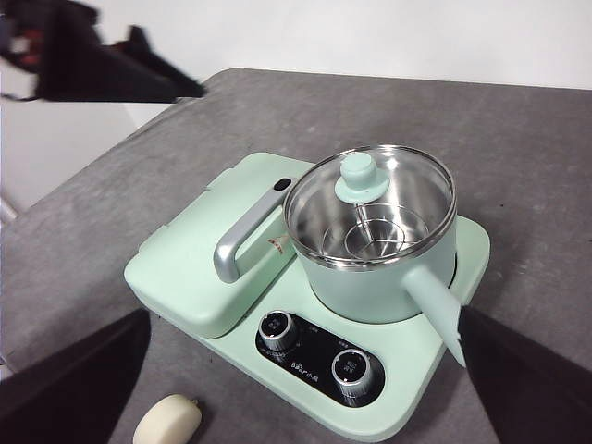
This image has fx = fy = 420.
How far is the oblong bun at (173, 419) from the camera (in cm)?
39.2
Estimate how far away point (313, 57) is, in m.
0.908
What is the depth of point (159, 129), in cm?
92.0
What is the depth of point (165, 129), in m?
0.918
